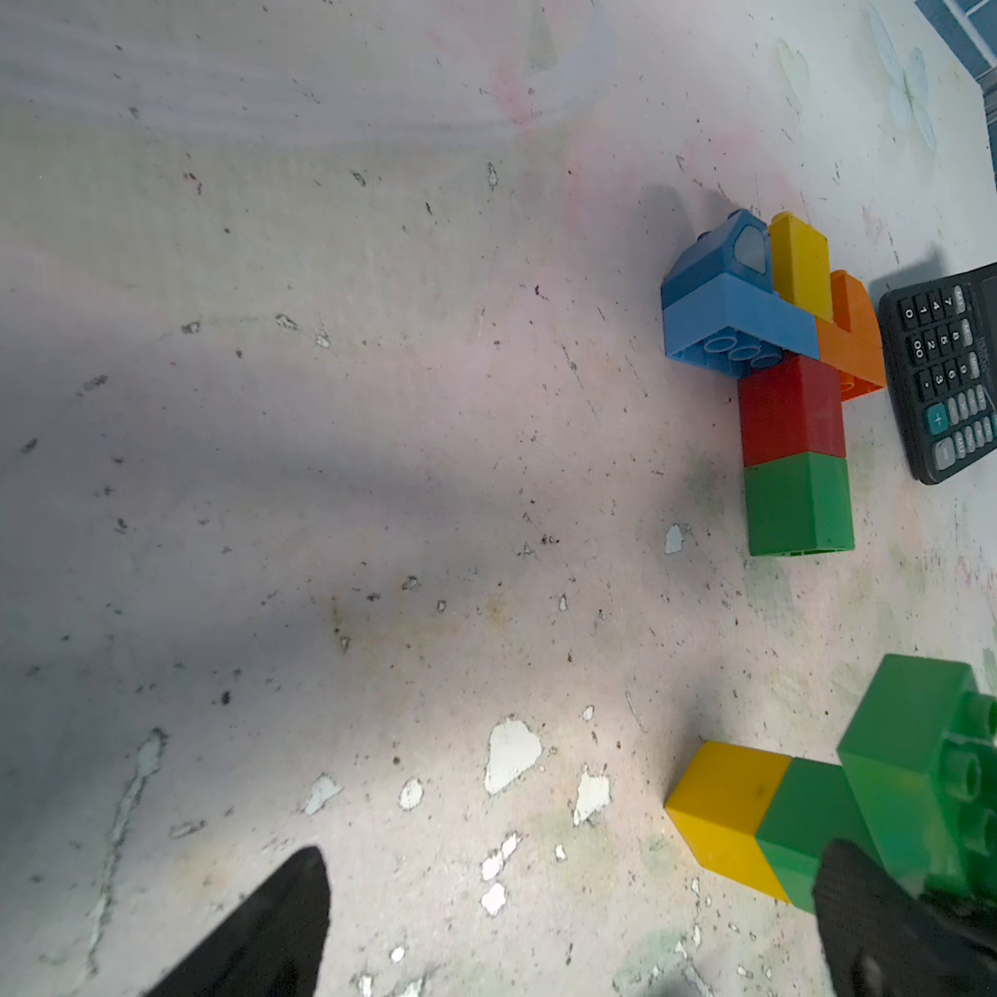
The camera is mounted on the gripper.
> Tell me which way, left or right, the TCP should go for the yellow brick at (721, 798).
right
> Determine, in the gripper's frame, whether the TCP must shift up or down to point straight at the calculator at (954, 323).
up
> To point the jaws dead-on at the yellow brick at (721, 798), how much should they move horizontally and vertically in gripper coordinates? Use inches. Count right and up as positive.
[2.0, -2.8]
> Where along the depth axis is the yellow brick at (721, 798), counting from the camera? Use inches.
7.4
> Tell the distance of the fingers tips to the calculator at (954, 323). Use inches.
16.6
